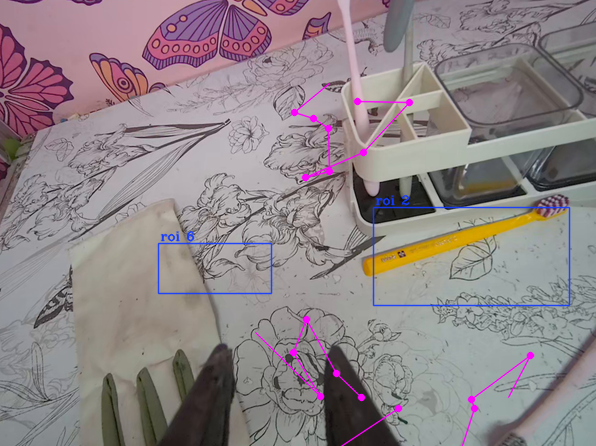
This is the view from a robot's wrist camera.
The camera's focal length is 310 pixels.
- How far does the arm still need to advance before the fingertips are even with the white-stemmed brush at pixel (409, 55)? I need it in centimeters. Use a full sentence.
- The forward distance from the fingertips along the gripper's axis to the white-stemmed brush at pixel (409, 55) is 20.5 centimetres.
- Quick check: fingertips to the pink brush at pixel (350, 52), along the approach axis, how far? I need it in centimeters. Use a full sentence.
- For the fingertips to be even with the pink brush at pixel (350, 52), the arm must advance 19.6 centimetres.
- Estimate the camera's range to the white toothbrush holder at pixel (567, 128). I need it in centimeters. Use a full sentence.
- The white toothbrush holder at pixel (567, 128) is at a depth of 20.7 centimetres.
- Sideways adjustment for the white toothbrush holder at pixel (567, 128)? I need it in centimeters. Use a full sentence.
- Taken left-right from the claw, the white toothbrush holder at pixel (567, 128) is located 19.4 centimetres to the right.
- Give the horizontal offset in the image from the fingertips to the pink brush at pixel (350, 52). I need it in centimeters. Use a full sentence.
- To line the gripper up with the pink brush at pixel (350, 52), it needs to move 5.6 centimetres to the right.
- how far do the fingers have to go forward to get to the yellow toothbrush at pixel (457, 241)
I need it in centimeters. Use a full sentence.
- The fingertips would draw even with the yellow toothbrush at pixel (457, 241) after a forward move of 16.0 centimetres.
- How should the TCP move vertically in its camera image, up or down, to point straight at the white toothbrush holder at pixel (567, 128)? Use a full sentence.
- In the wrist camera image, pointing straight at the white toothbrush holder at pixel (567, 128) requires the gripper to move up.
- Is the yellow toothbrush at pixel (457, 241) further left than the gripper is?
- No.
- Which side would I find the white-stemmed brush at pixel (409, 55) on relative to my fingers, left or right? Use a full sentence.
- To bring the tool in line with the white-stemmed brush at pixel (409, 55), nudge it right.
